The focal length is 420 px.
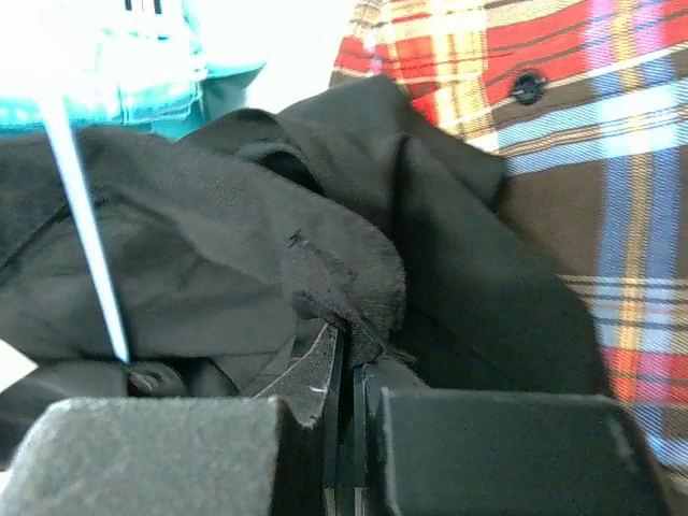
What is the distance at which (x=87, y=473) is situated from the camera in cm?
3.0

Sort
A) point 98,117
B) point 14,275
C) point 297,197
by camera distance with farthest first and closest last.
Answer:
point 98,117, point 14,275, point 297,197

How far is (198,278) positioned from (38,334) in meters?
0.07

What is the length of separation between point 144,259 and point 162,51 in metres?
0.13

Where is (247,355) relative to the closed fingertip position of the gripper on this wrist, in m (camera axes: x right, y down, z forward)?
(-0.043, 0.019, 0.040)

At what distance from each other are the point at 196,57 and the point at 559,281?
0.22 metres

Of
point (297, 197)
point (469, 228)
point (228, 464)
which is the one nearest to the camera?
point (228, 464)

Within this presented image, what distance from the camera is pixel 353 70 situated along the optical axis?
0.752ft

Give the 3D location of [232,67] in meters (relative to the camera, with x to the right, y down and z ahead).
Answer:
(-0.072, -0.120, 0.260)

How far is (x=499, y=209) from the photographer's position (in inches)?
6.80

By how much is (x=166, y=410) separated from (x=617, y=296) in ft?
0.49

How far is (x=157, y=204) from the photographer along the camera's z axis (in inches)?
6.14

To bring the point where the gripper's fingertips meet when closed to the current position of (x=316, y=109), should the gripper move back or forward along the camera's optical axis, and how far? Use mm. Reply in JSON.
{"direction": "forward", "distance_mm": 40}

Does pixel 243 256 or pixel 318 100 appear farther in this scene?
pixel 318 100

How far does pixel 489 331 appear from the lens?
15.3 centimetres

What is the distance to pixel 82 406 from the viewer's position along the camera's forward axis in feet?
0.11

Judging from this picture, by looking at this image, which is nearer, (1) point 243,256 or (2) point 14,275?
(1) point 243,256

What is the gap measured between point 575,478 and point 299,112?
7.34 inches

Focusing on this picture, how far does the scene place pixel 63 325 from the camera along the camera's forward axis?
0.594 ft

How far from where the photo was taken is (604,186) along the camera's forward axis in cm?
14.8

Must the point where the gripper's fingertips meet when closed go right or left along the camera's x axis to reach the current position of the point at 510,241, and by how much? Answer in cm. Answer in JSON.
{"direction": "right", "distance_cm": 6.0}

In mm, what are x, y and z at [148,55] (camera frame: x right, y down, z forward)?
(-107, -110, 224)

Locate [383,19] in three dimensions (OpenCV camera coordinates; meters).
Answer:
(0.015, -0.109, 0.190)

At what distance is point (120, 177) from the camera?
15.6 cm

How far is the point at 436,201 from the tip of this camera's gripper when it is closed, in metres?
0.06

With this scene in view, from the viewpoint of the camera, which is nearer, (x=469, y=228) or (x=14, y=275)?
(x=469, y=228)

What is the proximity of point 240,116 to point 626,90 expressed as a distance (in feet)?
0.45
